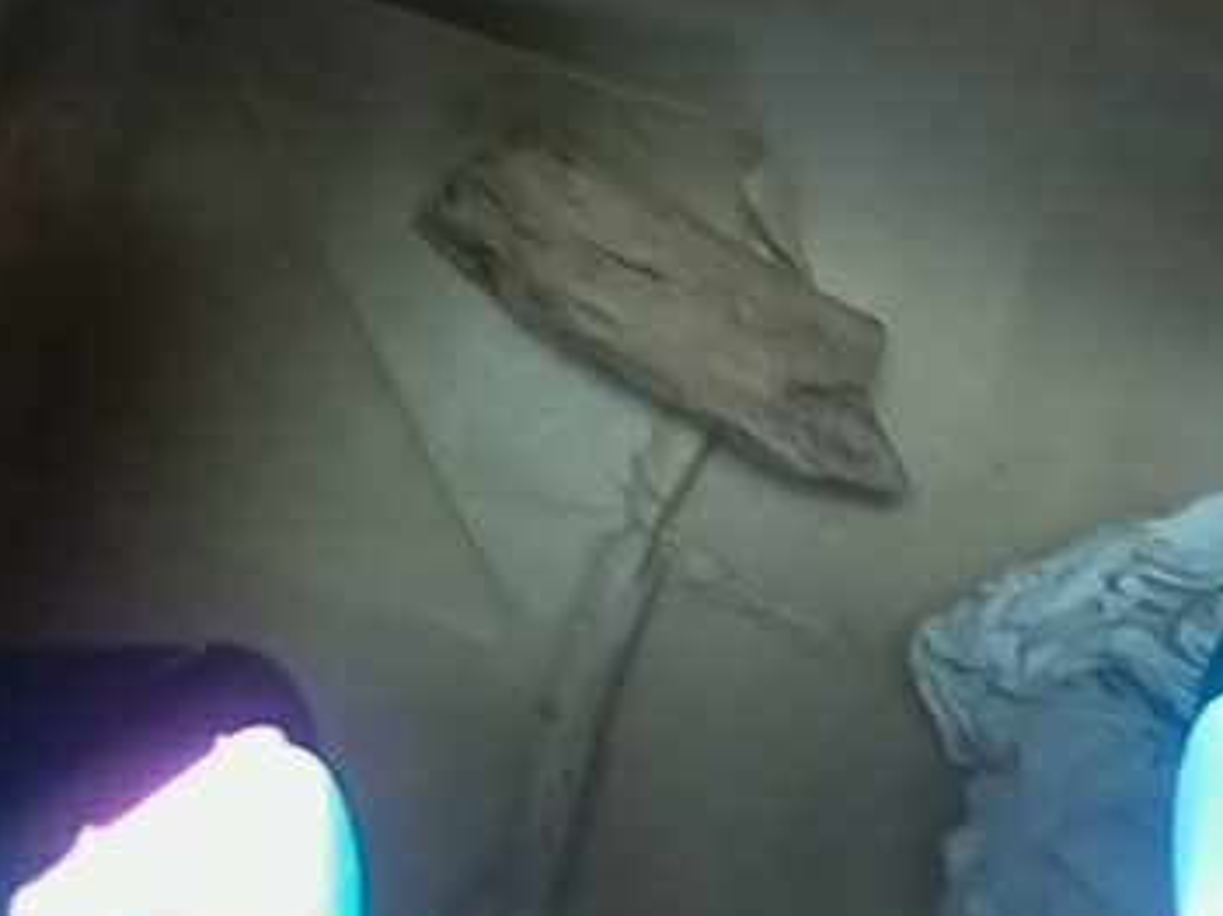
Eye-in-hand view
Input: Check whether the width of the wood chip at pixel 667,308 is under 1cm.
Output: No.
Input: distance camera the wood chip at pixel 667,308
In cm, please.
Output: 15cm.
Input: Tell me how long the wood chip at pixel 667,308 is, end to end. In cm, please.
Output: 6cm.
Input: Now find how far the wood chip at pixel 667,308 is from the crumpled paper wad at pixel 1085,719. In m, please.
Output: 0.07m.
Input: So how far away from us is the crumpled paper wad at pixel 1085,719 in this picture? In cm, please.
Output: 12cm.
